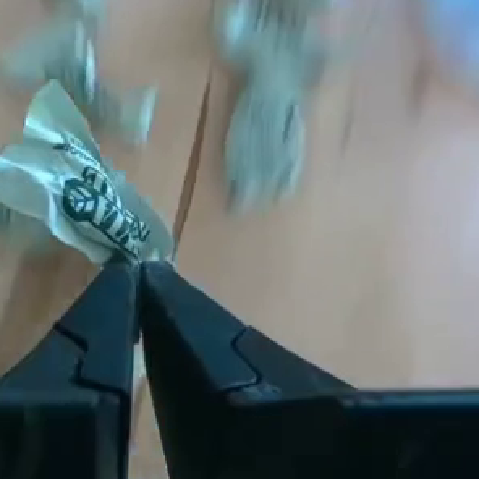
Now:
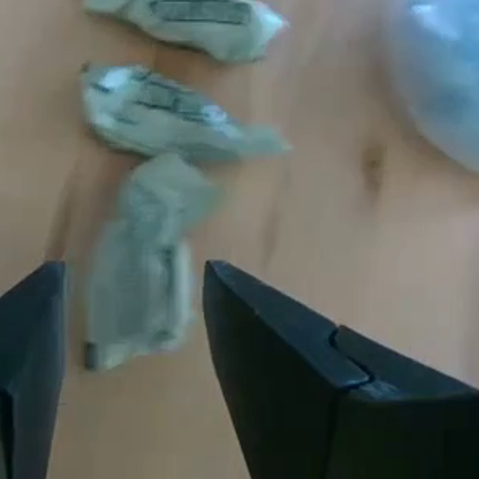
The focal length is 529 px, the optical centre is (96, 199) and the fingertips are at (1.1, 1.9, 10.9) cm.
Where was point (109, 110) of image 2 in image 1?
[235, 29]
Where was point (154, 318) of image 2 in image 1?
[277, 169]
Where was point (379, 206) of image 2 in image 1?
[421, 118]
